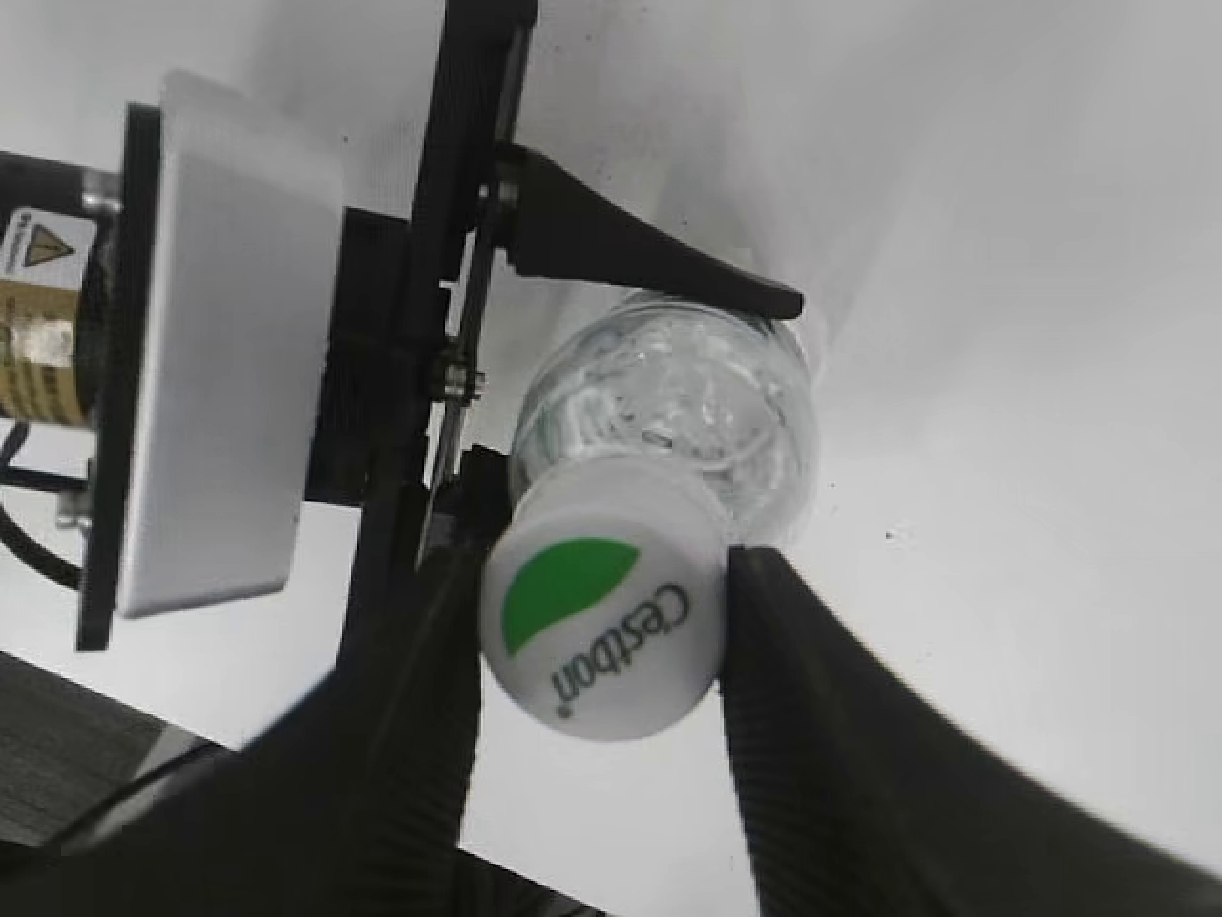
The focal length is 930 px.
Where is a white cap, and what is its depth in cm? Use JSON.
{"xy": [604, 577], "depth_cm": 10.6}
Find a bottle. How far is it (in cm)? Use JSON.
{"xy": [613, 434], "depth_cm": 16.1}
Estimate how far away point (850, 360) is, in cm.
26.8
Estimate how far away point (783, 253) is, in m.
0.263
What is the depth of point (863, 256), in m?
0.260
